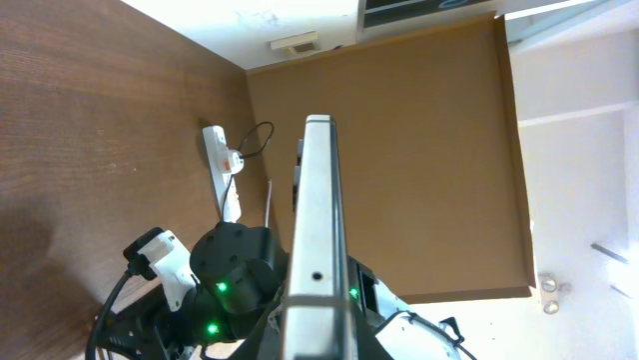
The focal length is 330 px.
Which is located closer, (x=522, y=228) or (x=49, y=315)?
(x=49, y=315)

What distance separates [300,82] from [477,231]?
74.1cm

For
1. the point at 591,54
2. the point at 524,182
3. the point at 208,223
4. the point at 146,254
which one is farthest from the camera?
the point at 591,54

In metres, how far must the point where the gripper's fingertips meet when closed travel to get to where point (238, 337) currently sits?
0.27

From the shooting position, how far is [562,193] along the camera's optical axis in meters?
2.66

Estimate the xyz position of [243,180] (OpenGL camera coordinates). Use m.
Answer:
(-0.206, 0.000, -0.871)

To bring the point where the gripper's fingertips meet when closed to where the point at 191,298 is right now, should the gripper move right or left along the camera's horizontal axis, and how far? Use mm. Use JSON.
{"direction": "left", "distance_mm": 130}

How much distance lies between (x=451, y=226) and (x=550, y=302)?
2.55m

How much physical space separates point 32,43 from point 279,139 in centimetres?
77.9

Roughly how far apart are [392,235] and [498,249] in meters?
0.33

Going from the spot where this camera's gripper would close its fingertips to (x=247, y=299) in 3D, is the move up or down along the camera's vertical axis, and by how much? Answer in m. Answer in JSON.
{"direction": "down", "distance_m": 0.070}

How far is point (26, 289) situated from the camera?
285 millimetres

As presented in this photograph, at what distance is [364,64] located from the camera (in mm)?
1017

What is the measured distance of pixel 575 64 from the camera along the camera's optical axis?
230.2cm

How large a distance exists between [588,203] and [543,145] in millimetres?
609

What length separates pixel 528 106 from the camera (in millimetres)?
2390

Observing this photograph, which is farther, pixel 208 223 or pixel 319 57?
pixel 319 57

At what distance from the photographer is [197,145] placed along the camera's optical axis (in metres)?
0.65

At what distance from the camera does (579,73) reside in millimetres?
2304

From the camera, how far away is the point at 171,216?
0.52 m

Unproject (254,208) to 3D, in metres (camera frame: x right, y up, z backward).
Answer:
(-0.188, -0.079, -0.924)

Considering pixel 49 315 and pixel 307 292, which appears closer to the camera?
pixel 307 292

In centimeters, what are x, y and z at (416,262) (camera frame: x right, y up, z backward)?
(31.7, -26.8, -106.0)

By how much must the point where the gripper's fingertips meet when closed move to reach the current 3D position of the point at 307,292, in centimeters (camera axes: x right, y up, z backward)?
(-0.2, 0.9, 2.4)

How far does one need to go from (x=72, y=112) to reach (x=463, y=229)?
3.326ft

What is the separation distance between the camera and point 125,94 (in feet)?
1.51

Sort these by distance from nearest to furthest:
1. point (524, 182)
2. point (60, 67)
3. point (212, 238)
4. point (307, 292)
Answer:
point (307, 292) → point (212, 238) → point (60, 67) → point (524, 182)
